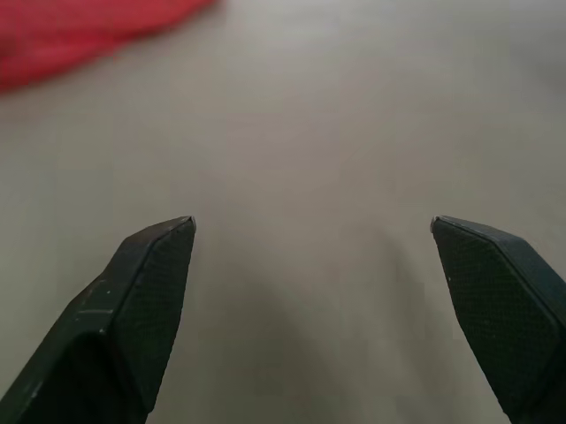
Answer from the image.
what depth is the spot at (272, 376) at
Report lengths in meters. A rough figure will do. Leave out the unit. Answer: 0.09
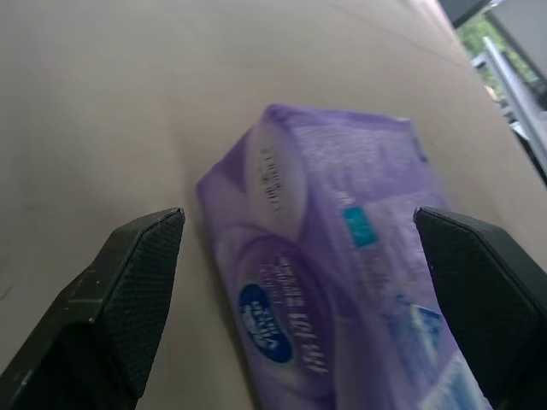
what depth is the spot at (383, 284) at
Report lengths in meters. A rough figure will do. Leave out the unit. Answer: 0.10
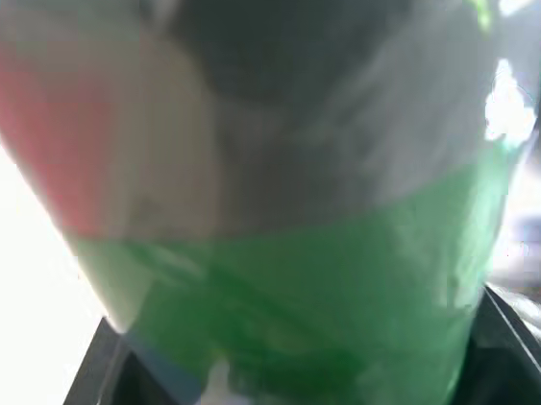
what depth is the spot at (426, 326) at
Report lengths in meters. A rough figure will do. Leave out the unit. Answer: 0.06
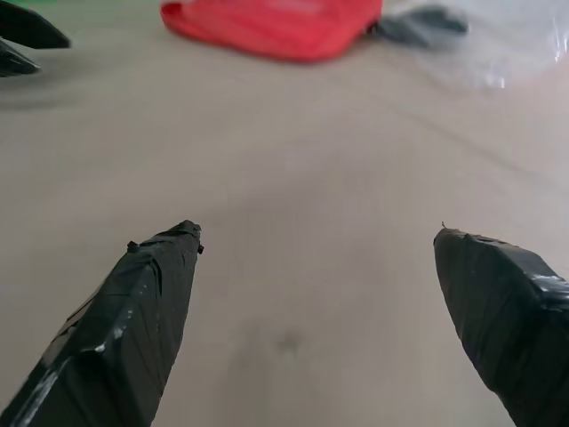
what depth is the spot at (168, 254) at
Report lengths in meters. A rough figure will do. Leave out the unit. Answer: 0.08
